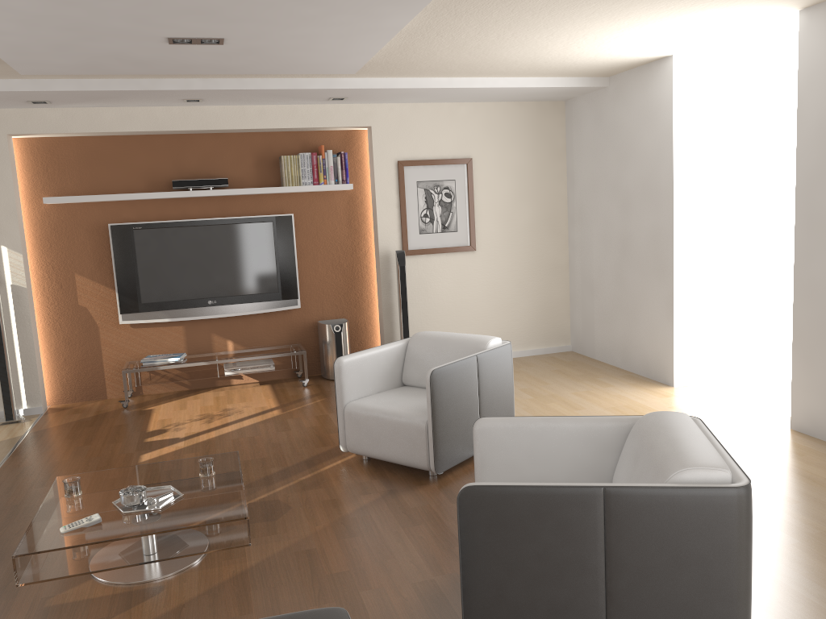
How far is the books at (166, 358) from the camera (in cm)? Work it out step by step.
Edges: (140, 360), (186, 357)
True size ≈ 40.2 cm
Apparent size = √((186 - 140)² + (360 - 357)²) = 46 px
Focal length ≈ 720 px
Depth = focal length × true size / apparent size = 720 × 40.2 / 46 = 629.2 cm
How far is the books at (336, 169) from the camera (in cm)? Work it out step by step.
Edges: (336, 154), (337, 184)
True size ≈ 28.1 cm
Apparent size = √((337 - 336)² + (184 - 154)²) = 30 px
Depth = focal length × true size / apparent size = 720 × 28.1 / 30 = 674.4 cm
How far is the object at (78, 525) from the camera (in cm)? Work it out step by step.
Edges: (60, 532), (101, 517)
True size ≈ 18.3 cm
Apparent size = √((101 - 60)² + (532 - 517)²) = 44 px
Depth = focal length × true size / apparent size = 720 × 18.3 / 44 = 299.5 cm
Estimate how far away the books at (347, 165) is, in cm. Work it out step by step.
Edges: (345, 152), (348, 182)
True size ≈ 28.2 cm
Apparent size = √((348 - 345)² + (182 - 152)²) = 30 px
Depth = focal length × true size / apparent size = 720 × 28.2 / 30 = 676.8 cm
